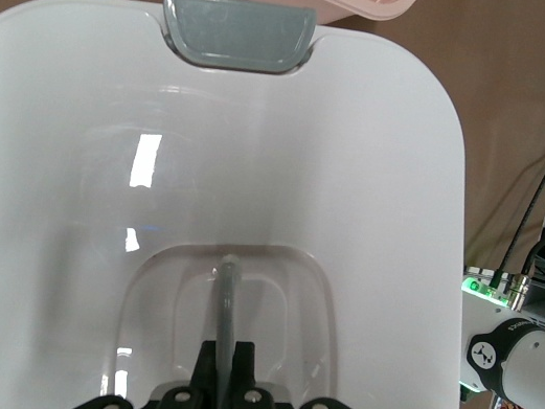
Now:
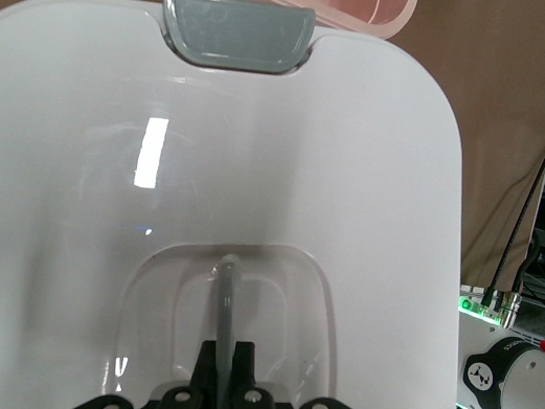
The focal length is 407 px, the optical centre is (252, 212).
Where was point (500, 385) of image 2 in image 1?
[503, 364]
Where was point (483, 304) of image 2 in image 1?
[492, 286]
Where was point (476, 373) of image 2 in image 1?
[479, 352]
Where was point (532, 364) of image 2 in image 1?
[536, 344]
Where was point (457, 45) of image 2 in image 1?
[473, 24]
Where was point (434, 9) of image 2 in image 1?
out of view
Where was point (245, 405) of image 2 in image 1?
on the gripper
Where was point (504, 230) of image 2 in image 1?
[517, 213]
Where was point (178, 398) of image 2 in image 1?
on the gripper
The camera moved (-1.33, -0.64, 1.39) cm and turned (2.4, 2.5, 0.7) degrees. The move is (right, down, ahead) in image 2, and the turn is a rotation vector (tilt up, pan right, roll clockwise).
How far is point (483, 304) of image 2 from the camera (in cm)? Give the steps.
Same point in image 1: (492, 286)
Lens distortion: small
Without the rotation = (492, 286) rotated by (-2.4, -2.5, -0.7) degrees = (471, 299)
Parallax in x = 471 - 483 = -12 px
Pixels from centre = 471 - 252 = 219 px
Depth = (focal length * move right - pixels from centre * move ahead) / parallax = (407 * (-1.33) - 219 * 1.39) / (-12) = (-541.31 - 304.41) / (-12) = -845.72 / (-12) = 70.5 cm
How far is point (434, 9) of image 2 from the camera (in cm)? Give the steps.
Same point in image 1: out of view, so can't triangulate
Depth: about 60.8 cm
